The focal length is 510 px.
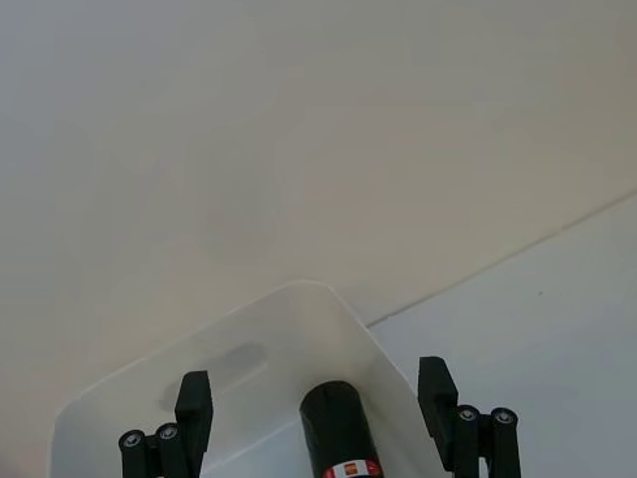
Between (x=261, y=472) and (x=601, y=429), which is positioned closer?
(x=601, y=429)

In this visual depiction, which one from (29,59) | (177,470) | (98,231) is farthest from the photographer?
(98,231)

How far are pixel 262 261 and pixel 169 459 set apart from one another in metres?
0.26

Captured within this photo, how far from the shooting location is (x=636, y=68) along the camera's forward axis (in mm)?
415

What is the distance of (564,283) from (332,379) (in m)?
0.22

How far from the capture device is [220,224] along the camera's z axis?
0.35m

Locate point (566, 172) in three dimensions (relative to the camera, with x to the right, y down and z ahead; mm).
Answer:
(216, -58, 450)

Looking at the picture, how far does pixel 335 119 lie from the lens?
342 millimetres

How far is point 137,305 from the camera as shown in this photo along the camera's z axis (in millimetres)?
364

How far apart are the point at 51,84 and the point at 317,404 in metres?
0.27

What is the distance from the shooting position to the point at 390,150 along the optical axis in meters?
0.37

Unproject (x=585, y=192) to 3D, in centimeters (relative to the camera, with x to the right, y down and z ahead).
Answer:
(24.4, -4.3, 47.4)

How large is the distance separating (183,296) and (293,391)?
0.11 m

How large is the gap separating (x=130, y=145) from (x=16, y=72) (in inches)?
2.78

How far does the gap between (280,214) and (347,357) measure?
0.11 metres

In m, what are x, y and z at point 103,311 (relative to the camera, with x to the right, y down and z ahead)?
(-0.151, 0.051, 0.356)

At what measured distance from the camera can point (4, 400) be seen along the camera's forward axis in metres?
0.36

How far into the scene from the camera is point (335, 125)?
0.34 metres

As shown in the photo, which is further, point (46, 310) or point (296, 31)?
point (46, 310)

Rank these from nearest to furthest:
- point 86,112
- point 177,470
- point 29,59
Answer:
point 177,470 → point 29,59 → point 86,112

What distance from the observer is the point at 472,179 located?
1.363 feet

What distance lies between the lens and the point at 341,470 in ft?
1.06

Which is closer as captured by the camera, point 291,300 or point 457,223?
point 291,300
